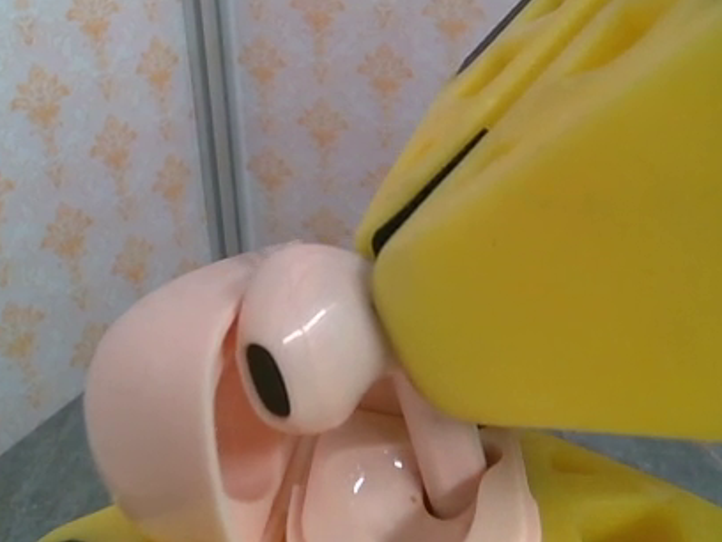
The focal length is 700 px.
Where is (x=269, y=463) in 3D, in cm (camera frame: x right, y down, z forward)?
(-0.8, 1.6, 6.0)

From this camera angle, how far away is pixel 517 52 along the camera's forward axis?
76mm

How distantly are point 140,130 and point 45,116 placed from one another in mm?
115

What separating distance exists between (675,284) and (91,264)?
2.278 ft

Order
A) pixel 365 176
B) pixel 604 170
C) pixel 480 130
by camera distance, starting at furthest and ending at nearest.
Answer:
pixel 365 176 > pixel 480 130 > pixel 604 170

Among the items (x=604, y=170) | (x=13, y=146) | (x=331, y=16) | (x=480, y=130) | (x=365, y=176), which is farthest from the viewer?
(x=365, y=176)

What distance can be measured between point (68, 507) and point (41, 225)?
9.20 inches

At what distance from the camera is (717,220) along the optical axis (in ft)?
0.139

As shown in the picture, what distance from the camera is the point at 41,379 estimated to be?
0.656 meters

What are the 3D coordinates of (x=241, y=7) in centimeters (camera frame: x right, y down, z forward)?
(-12.5, -27.6, 71.7)

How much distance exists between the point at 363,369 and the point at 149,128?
703mm

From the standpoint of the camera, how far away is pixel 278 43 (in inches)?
28.25

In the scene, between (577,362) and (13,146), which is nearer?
(577,362)

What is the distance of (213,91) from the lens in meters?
0.749

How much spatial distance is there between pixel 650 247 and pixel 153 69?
71.7 cm

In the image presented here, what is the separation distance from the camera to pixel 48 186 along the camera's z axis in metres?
0.616

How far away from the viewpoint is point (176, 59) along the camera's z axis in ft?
2.364

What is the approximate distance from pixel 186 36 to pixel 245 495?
74.0cm

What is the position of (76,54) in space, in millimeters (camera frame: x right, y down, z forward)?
(-249, -190, 610)

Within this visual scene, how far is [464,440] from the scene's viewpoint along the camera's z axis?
66mm

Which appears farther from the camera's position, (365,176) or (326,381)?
(365,176)

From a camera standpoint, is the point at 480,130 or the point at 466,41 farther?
the point at 466,41

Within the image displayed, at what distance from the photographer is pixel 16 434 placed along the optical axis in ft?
2.113
